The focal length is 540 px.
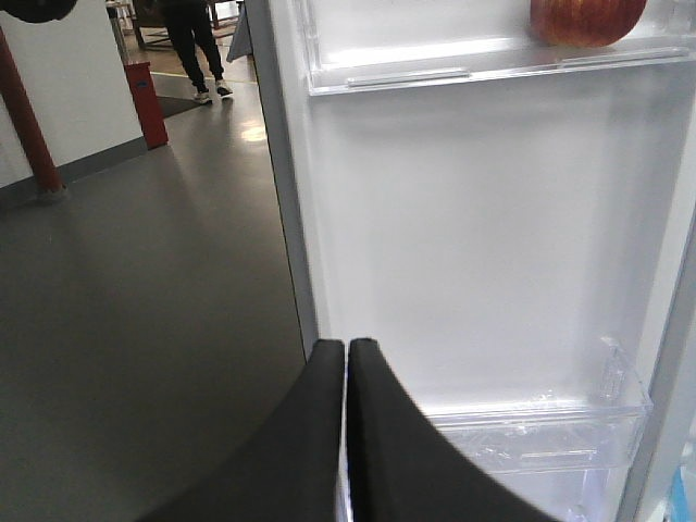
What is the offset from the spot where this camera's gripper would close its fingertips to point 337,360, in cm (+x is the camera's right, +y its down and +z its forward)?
(-0.2, -0.8, -1.8)

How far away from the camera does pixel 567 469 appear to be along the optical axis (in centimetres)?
50.3

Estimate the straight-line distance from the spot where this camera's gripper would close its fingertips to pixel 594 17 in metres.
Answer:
0.313

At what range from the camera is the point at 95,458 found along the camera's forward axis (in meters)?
1.406

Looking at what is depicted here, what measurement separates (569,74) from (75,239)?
8.702ft

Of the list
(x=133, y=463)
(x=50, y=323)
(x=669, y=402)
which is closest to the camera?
(x=669, y=402)

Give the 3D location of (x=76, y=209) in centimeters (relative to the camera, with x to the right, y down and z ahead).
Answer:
(-146.7, -19.4, 291.9)

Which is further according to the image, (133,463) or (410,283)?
(133,463)

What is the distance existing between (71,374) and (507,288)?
164.1 cm

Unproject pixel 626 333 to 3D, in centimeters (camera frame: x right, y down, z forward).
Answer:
(26.0, 8.2, 50.0)

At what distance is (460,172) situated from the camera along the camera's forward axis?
437 millimetres

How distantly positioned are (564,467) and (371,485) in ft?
1.681

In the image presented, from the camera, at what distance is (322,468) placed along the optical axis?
0.069 metres

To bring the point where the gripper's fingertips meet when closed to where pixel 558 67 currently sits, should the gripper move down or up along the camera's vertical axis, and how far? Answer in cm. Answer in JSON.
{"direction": "up", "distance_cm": 13.9}

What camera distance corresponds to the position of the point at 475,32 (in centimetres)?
36.8

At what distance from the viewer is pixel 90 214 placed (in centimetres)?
283.7

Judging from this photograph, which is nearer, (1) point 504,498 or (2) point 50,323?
(1) point 504,498

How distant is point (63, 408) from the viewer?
158.9 cm

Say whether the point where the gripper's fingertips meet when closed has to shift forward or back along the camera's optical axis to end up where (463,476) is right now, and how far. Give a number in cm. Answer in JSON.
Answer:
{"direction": "back", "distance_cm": 5.3}

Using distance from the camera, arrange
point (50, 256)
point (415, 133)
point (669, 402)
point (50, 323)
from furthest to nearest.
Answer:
1. point (50, 256)
2. point (50, 323)
3. point (669, 402)
4. point (415, 133)

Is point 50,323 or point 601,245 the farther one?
point 50,323

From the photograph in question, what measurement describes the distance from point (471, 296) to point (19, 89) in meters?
2.956

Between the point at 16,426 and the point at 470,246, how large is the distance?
1597 millimetres

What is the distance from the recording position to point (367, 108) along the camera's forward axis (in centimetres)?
40.7

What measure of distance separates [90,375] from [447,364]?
1506mm

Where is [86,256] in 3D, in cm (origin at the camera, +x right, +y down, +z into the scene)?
(-117.5, 5.0, 242.6)

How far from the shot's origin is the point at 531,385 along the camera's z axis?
0.552m
